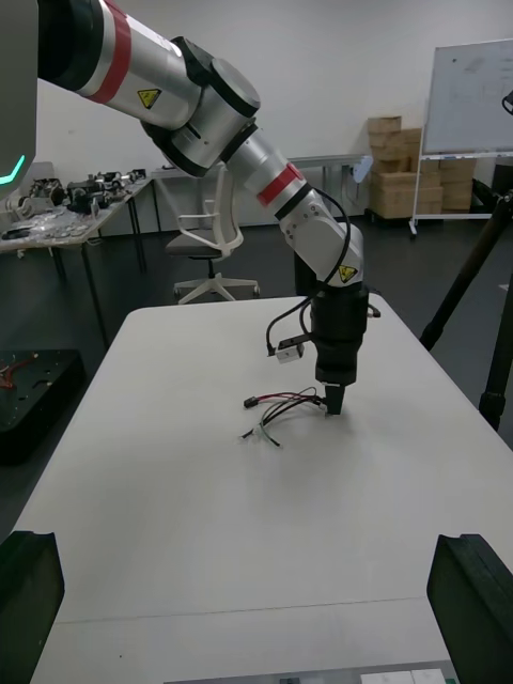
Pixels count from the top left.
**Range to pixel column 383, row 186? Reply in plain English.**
It's about 14.4 feet away.

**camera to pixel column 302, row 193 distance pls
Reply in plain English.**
1.9 feet.

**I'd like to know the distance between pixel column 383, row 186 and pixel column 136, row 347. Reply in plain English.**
Close to 13.5 feet.

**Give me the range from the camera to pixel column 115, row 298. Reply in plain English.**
The depth is 10.9 feet.

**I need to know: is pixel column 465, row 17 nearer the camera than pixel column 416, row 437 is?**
nope

